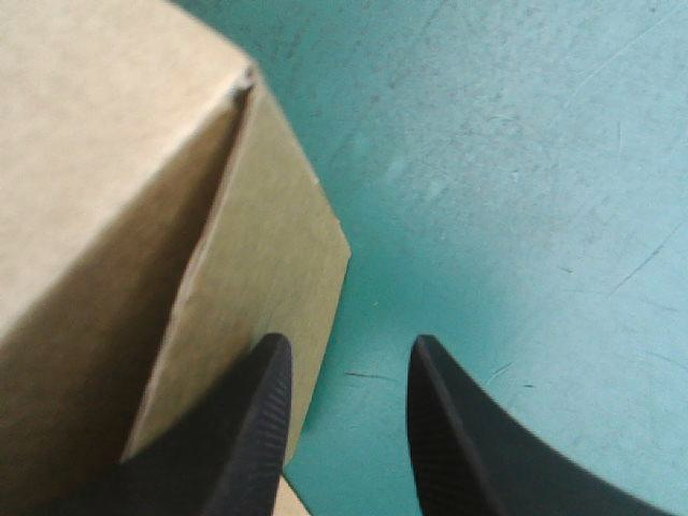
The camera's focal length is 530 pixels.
What's the 3D distance the spot at pixel (341, 224) to the spot at pixel (239, 430)?
18.5 cm
How far away from the viewer does the spot at pixel (564, 113) sit?
24.2 cm
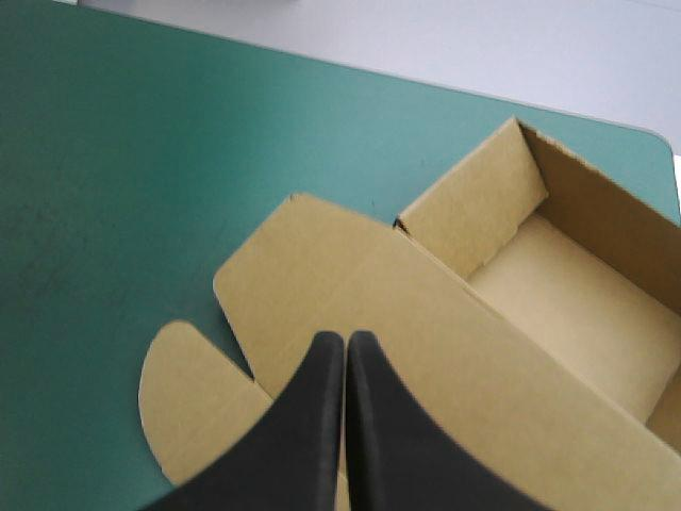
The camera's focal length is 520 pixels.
What's the 3D distance the spot at pixel (292, 410) to the spot at pixel (644, 166)?
67.5 cm
How far away from the viewer does the spot at pixel (277, 168) sit?
59.6 cm
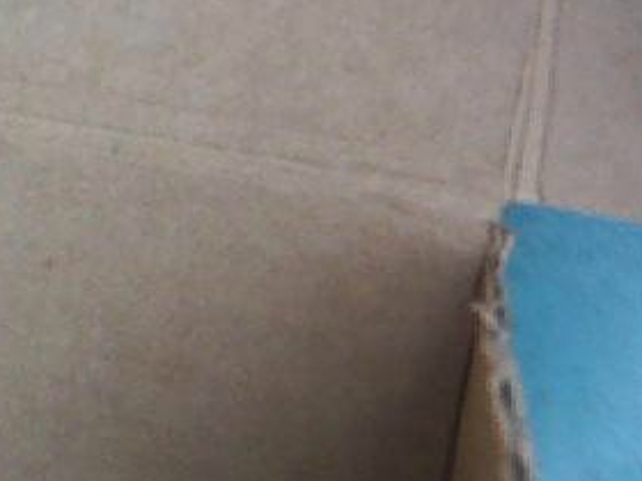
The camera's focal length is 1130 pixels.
What's the 3D distance the spot at pixel (202, 122) to the spot at pixel (317, 253)?
2.9 cm
How far away from the viewer does the spot at pixel (416, 58) sit?
19.0 cm
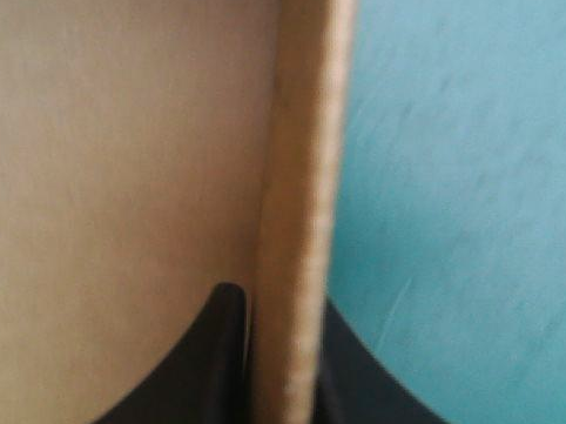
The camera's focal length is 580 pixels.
What's the 3D distance the spot at pixel (65, 330) to the spot at pixel (230, 335)?
9.1 cm
How far away from the viewer does the spot at pixel (458, 86) sit?
15.7 cm
